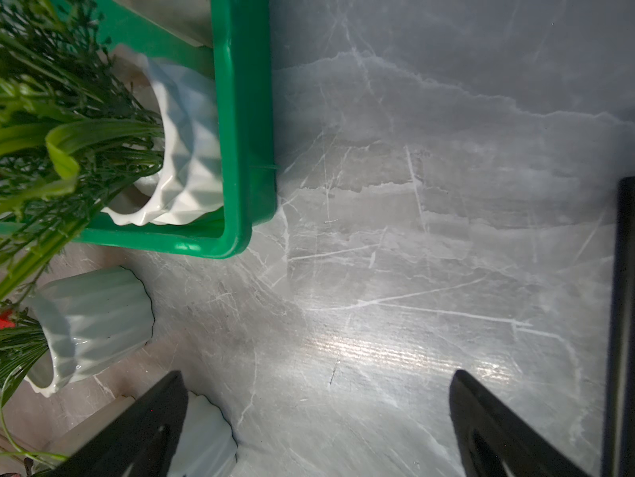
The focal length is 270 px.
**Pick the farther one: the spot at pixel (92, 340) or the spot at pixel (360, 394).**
The spot at pixel (92, 340)

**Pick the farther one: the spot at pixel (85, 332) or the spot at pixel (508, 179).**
The spot at pixel (85, 332)

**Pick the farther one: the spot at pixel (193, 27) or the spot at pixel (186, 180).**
The spot at pixel (193, 27)

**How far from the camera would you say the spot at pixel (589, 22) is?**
12.3 centimeters

